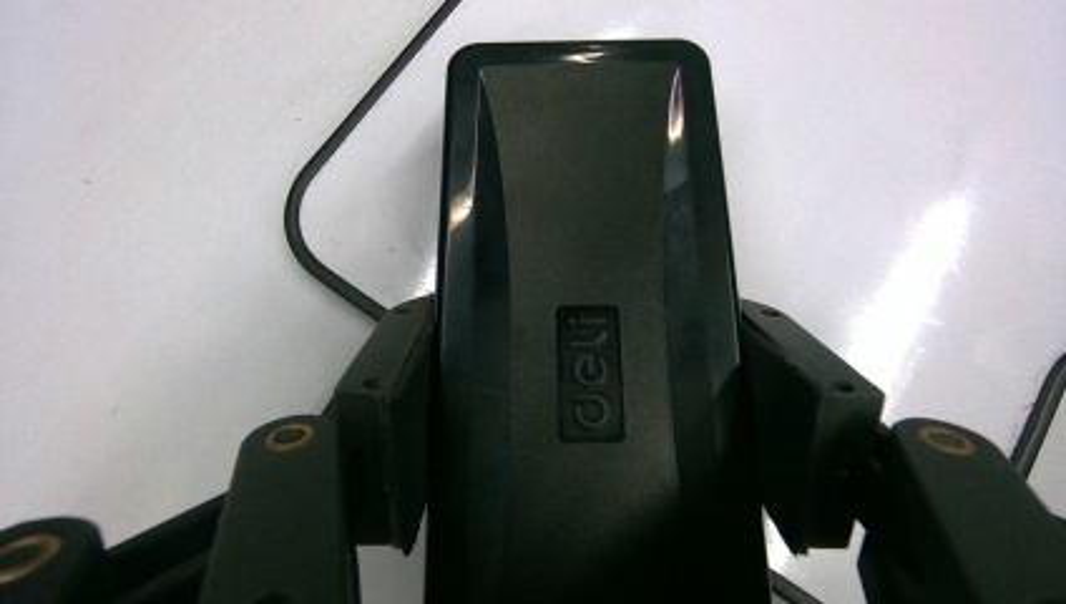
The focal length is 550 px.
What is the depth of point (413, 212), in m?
0.13
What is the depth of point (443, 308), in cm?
8.3
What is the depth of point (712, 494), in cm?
7.5
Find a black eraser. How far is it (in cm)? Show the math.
Pixel: (584, 328)
Edge pixels: (438, 320), (735, 320)
Size in the image = 735 - 438 = 297 px
True size ≈ 4.5 cm
Depth = focal length * true size / size in the image = 550 * 4.5 / 297 = 8.3 cm
